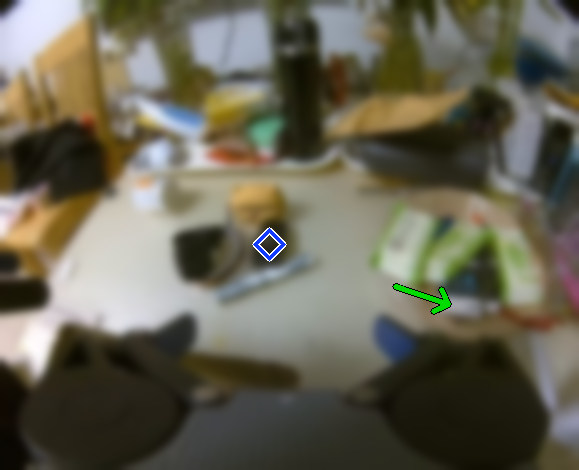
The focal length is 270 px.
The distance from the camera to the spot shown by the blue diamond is 12.1 inches.
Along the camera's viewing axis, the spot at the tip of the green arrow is 8.9 inches out.
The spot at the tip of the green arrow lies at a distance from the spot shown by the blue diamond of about 8.0 inches.
